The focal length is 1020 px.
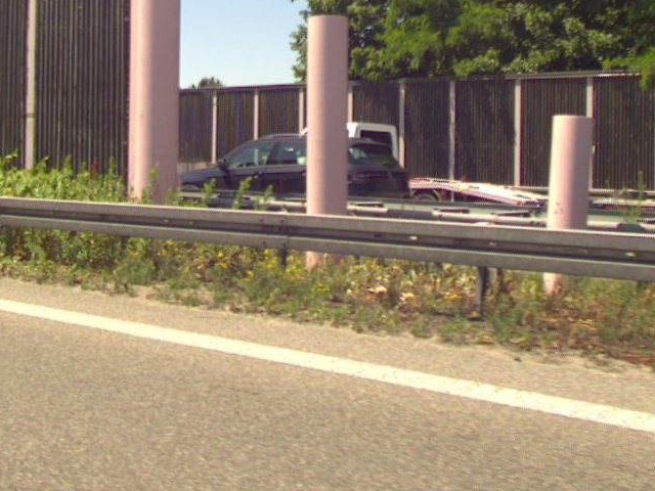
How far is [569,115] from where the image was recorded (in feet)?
28.2

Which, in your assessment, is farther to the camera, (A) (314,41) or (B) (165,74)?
(B) (165,74)

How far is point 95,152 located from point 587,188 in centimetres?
613

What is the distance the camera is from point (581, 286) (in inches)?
320

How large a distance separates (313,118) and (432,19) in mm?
21719

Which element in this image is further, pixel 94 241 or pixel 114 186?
pixel 114 186

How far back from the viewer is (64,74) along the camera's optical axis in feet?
40.9

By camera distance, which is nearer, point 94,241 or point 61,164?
point 94,241

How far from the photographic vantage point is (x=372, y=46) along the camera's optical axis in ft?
110

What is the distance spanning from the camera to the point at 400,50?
100ft

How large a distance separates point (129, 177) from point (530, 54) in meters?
21.1

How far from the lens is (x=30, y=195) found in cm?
1210

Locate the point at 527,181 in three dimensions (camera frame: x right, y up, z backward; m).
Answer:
(2.43, 0.79, -12.80)

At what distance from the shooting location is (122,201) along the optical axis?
10.1 metres

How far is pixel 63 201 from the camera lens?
10183 mm

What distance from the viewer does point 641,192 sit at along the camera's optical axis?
30.1 feet

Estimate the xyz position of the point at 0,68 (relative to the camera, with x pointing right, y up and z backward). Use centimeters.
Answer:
(-441, 231, -1329)

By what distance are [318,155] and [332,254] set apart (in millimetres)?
2001

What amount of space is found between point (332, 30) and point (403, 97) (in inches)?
869

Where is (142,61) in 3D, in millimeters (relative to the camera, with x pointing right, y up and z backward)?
(-2113, 2033, -11378)

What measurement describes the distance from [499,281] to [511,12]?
22750 mm

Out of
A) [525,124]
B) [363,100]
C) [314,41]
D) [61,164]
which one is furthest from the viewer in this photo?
[363,100]

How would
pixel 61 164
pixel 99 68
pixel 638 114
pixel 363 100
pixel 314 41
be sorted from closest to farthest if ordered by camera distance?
pixel 314 41 < pixel 61 164 < pixel 99 68 < pixel 638 114 < pixel 363 100
